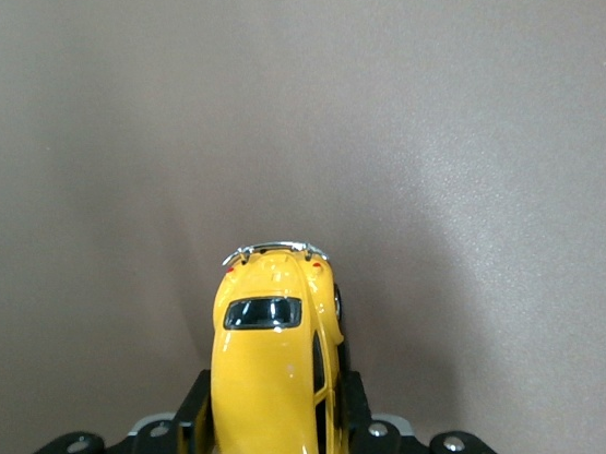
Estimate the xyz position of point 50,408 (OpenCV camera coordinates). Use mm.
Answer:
(-111, 80, 185)

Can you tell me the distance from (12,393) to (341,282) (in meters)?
0.158

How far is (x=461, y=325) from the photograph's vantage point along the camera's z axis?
0.507 feet

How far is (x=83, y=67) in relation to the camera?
19.0cm

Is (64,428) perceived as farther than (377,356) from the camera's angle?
Yes

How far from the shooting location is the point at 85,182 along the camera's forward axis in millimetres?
188

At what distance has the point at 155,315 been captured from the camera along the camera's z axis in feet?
0.583

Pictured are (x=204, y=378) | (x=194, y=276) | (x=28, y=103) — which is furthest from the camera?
(x=28, y=103)

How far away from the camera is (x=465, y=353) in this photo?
6.05 inches

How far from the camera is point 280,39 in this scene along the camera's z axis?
17.2 centimetres

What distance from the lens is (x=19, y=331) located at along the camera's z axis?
0.191 m

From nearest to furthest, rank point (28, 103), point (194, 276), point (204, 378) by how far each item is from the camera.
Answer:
point (204, 378)
point (194, 276)
point (28, 103)

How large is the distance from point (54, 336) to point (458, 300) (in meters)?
0.173

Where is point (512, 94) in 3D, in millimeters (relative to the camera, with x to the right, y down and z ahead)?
(77, -49, 154)

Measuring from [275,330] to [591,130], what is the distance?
0.426 feet

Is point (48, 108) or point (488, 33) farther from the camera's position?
point (48, 108)

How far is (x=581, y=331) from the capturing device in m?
0.146

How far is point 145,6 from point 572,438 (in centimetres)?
23.9

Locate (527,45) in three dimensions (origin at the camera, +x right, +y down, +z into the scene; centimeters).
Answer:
(8.2, -6.6, 15.3)

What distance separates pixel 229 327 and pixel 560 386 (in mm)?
117

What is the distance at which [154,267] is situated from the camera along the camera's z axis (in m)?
0.179

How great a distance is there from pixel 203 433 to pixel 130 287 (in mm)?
75

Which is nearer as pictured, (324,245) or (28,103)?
(324,245)
